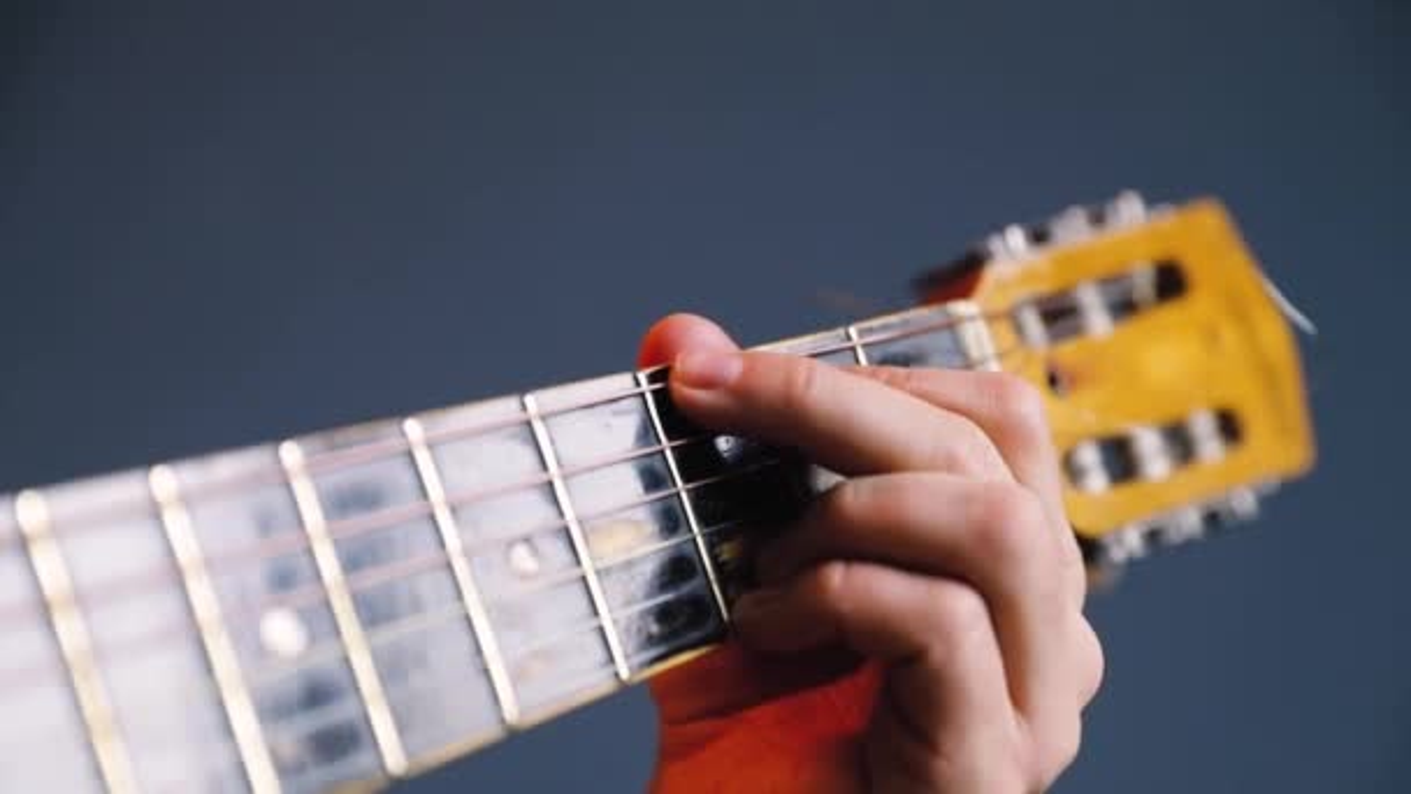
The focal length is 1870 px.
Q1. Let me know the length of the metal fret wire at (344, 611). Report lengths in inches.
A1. 2.0 in

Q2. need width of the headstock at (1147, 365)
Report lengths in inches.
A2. 2.9 in

